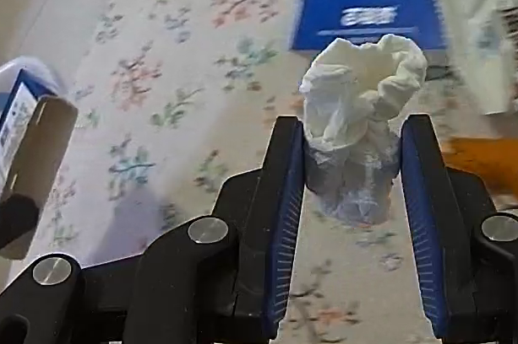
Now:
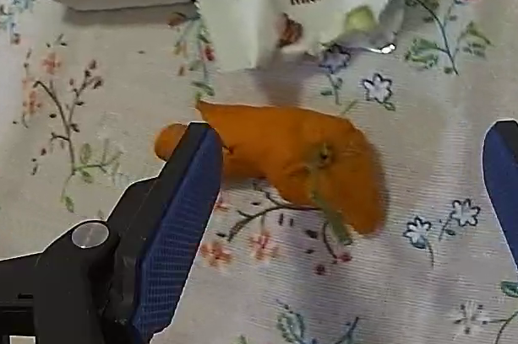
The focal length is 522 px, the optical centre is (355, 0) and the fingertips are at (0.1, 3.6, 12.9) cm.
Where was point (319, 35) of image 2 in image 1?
out of view
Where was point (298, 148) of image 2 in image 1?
out of view
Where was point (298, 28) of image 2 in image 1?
out of view
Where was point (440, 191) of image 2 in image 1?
out of view
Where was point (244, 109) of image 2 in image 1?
[485, 140]
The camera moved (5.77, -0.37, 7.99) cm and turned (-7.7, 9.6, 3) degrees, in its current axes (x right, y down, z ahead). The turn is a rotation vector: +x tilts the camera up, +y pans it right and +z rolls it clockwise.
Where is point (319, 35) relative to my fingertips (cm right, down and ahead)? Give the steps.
In image 1: out of view, so can't triangulate
Depth by eye ≈ 16.3 cm
Right of the camera = (x − centre x) × depth ÷ focal length = (319 − 355) × 16.3 ÷ 522 = -1.1 cm
Down from the camera = (y − centre y) × depth ÷ focal length = (35 − 0) × 16.3 ÷ 522 = 1.1 cm
Offset = (right, down, depth) − fingertips = (-1.1, 1.1, 16.3) − (0.1, 3.6, 12.9) = (-1.2, -2.5, 3.4) cm
Would closing now pinch that exact spot? no
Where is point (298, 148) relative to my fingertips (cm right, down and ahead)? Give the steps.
In image 1: out of view, so can't triangulate
Depth by eye ≈ 14.0 cm
Right of the camera = (x − centre x) × depth ÷ focal length = (298 − 355) × 14.0 ÷ 522 = -1.5 cm
Down from the camera = (y − centre y) × depth ÷ focal length = (148 − 0) × 14.0 ÷ 522 = 4.0 cm
Offset = (right, down, depth) − fingertips = (-1.5, 4.0, 14.0) − (0.1, 3.6, 12.9) = (-1.6, 0.4, 1.1) cm
Would closing now pinch that exact spot? maybe
